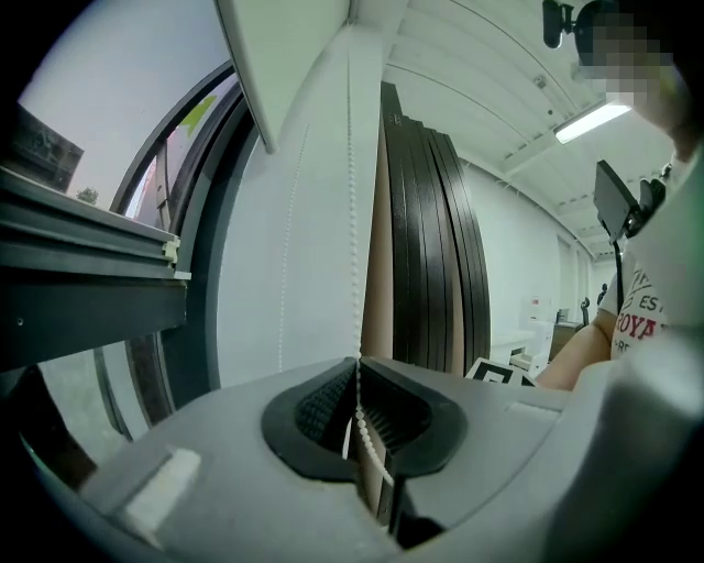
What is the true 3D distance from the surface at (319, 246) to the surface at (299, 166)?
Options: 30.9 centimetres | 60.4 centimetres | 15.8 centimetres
15.8 centimetres
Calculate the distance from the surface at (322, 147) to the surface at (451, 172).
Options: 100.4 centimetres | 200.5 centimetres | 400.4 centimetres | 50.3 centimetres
50.3 centimetres
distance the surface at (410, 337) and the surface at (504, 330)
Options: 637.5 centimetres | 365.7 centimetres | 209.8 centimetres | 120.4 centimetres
209.8 centimetres
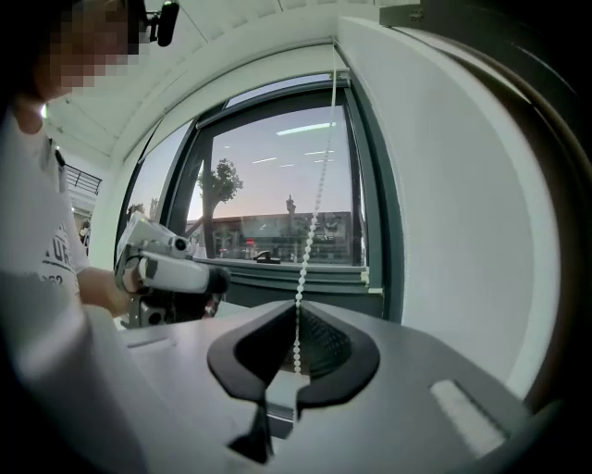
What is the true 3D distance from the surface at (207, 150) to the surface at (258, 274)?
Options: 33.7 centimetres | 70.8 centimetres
70.8 centimetres
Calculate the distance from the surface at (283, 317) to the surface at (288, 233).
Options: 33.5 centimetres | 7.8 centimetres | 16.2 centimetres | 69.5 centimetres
33.5 centimetres
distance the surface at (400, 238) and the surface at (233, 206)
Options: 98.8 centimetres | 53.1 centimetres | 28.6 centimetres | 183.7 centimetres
53.1 centimetres
